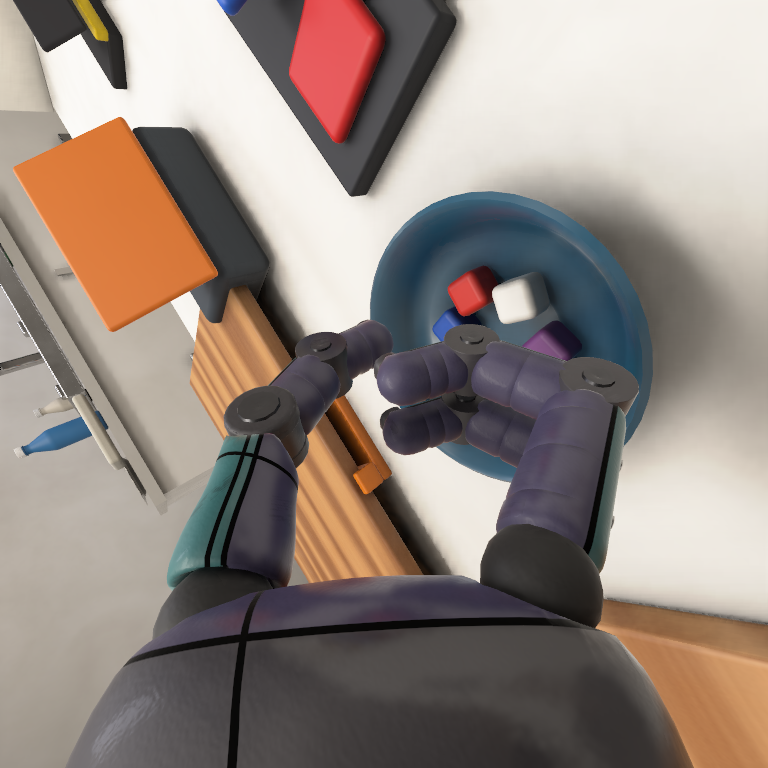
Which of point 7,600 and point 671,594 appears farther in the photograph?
point 7,600

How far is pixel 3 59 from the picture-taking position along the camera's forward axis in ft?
1.514

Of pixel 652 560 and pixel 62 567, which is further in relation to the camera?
pixel 62 567

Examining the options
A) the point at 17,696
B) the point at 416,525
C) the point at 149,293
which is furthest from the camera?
the point at 17,696

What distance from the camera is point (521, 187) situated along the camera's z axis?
12.9cm

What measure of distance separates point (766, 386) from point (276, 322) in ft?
0.976

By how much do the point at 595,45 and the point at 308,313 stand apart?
8.20 inches

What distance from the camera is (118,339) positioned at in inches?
43.04

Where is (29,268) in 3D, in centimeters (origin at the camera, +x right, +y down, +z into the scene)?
(-102.6, -33.4, 102.5)

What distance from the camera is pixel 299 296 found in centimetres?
26.6

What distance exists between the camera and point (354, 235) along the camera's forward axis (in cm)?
19.9

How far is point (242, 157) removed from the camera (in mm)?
244

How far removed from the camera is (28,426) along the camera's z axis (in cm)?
182.2

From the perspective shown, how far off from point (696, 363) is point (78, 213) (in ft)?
1.126

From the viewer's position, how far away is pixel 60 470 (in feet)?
5.990

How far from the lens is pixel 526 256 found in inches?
4.99

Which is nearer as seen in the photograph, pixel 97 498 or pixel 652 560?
pixel 652 560

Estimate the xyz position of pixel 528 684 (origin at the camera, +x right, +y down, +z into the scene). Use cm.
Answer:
(1.1, 2.3, 2.6)

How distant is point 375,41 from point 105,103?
430mm

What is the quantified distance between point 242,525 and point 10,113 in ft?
6.134

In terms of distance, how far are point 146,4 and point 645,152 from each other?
1.138ft

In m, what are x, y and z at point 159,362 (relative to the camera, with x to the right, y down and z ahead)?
(-0.716, -0.069, 1.128)

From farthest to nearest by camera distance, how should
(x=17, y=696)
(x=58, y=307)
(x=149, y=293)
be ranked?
(x=17, y=696) → (x=58, y=307) → (x=149, y=293)
